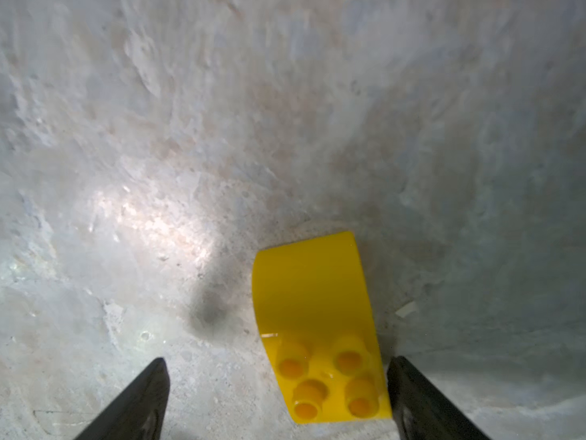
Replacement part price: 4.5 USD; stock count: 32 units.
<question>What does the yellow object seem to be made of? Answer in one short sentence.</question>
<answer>It seems to be made of plastic.</answer>
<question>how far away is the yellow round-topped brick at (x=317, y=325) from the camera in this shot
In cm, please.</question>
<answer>It's roughly 7.6 centimetres from the lens.</answer>
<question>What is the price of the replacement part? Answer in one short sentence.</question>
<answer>The replacement part costs 4.5 USD.</answer>
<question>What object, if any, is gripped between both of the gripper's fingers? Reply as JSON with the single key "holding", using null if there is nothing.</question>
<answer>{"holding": null}</answer>
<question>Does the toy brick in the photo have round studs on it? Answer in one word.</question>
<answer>Yes</answer>
